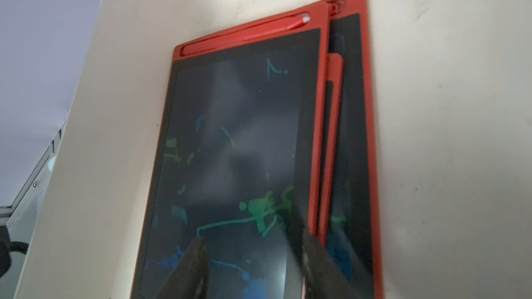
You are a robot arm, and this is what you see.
[request] How much more must the gripper move forward for its fingers to be level with the red-framed tablet at (353, 236)?
[reply] About 0.010 m.
[request] teleop check: sideways distance from claw to the red-framed tablet at (353, 236)?
[reply] Right: 0.047 m.
